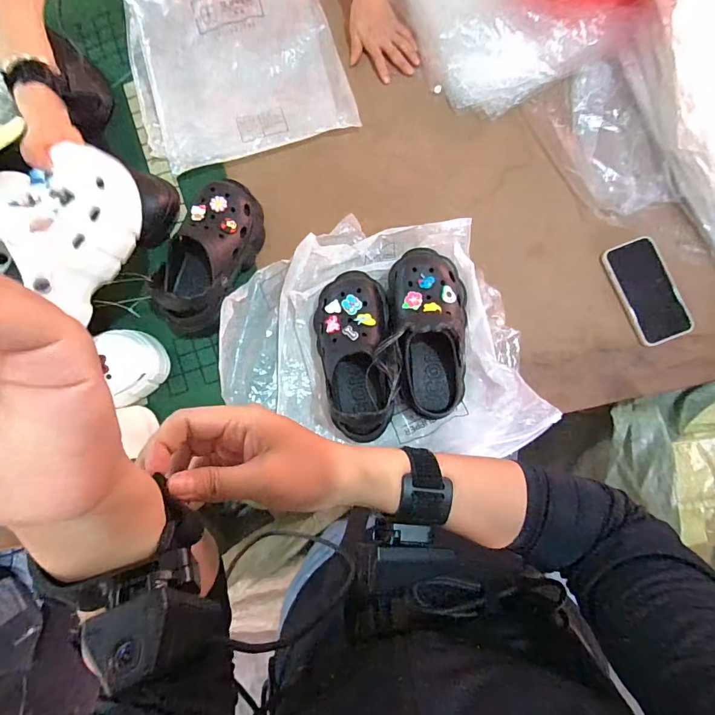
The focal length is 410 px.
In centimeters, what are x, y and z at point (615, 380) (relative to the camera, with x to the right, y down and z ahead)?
(39.8, 3.6, 63.7)

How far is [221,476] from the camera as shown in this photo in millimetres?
234

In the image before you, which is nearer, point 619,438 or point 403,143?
point 619,438

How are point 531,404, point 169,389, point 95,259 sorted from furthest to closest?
point 169,389, point 531,404, point 95,259

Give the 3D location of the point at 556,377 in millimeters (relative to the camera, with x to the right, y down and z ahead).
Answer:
(307, 30, 637)

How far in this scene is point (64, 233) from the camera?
0.441 meters

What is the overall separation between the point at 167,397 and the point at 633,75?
890mm

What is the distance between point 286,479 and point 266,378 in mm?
423

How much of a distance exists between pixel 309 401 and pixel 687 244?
631 millimetres

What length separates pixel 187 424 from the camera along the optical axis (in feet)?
0.791

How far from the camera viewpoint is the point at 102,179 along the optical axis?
18.09 inches

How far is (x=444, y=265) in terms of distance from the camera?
597mm

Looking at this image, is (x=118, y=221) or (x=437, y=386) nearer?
(x=118, y=221)

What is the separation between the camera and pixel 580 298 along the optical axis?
0.639 meters

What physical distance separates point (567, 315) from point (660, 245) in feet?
0.609

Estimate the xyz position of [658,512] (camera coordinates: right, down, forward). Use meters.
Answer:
(0.452, 0.233, 0.621)

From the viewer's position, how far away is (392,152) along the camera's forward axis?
2.265ft

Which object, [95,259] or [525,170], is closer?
[95,259]

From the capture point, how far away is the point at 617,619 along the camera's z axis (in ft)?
0.841

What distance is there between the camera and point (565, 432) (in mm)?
742

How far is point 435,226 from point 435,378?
0.796ft

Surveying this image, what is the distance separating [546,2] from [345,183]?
41.5cm

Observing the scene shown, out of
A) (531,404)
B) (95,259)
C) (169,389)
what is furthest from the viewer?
(169,389)
